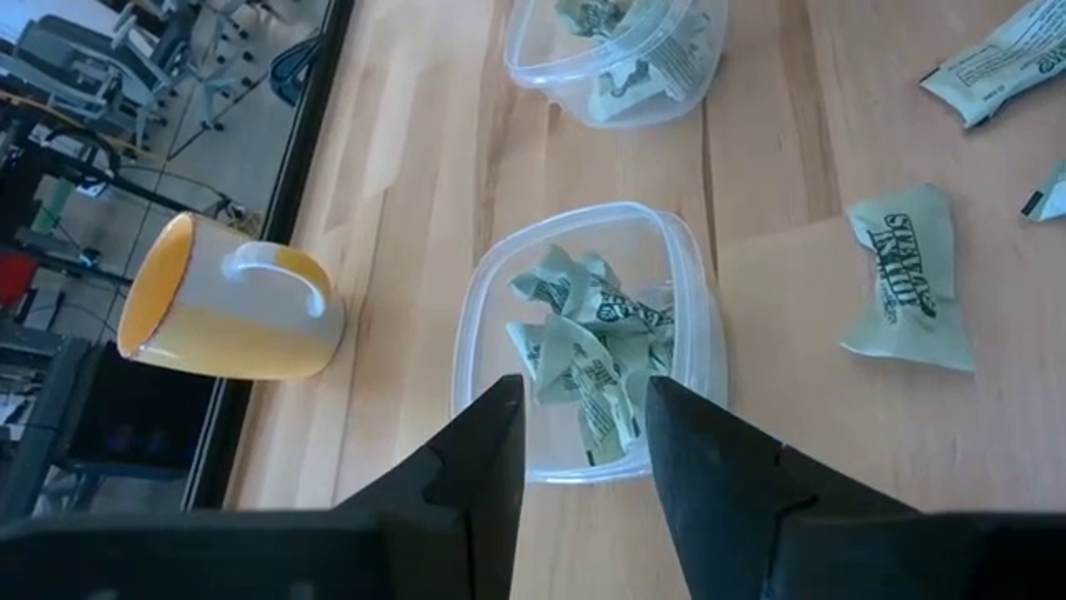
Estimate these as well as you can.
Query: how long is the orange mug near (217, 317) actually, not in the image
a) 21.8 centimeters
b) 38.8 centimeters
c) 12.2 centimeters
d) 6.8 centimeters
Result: c
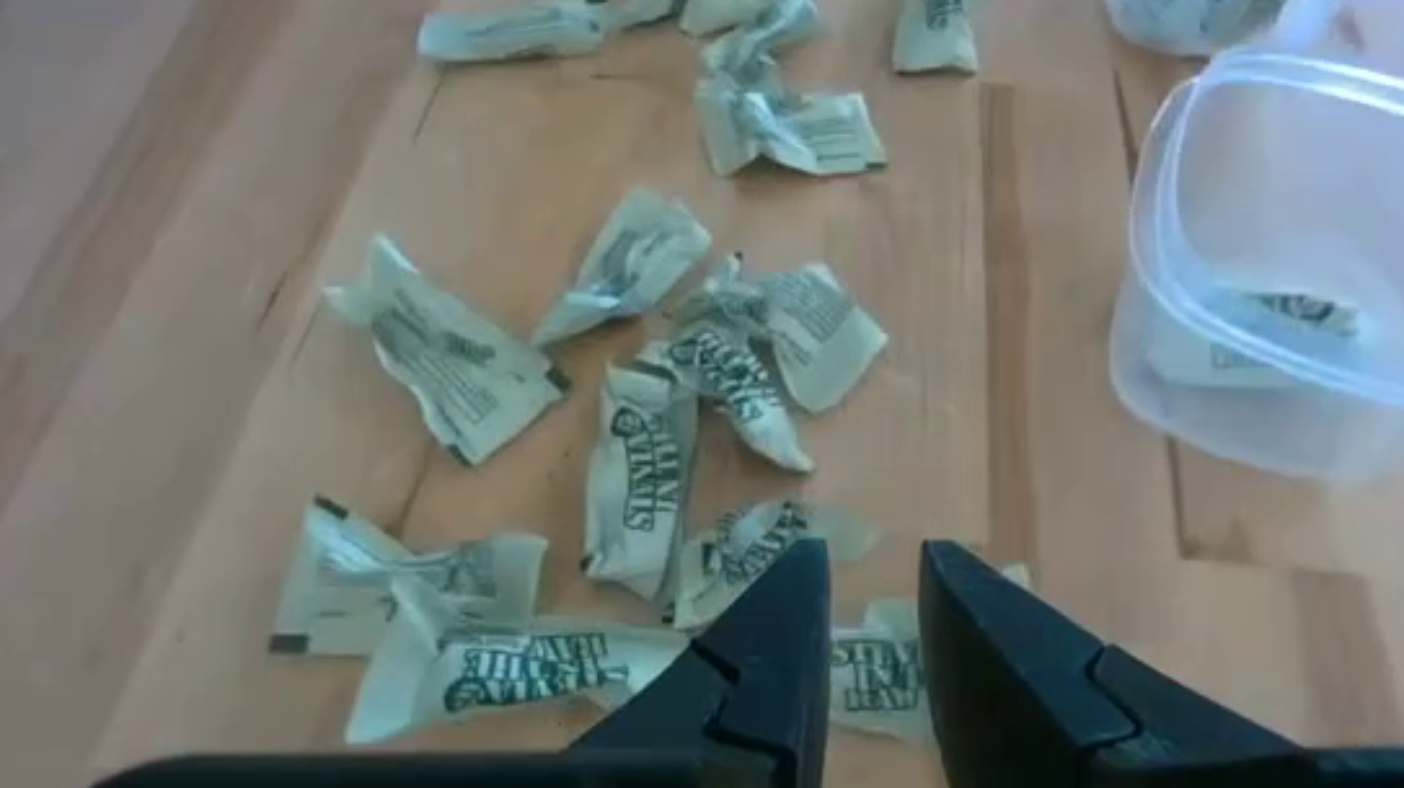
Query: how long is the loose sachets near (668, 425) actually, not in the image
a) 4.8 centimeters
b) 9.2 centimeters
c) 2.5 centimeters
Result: a
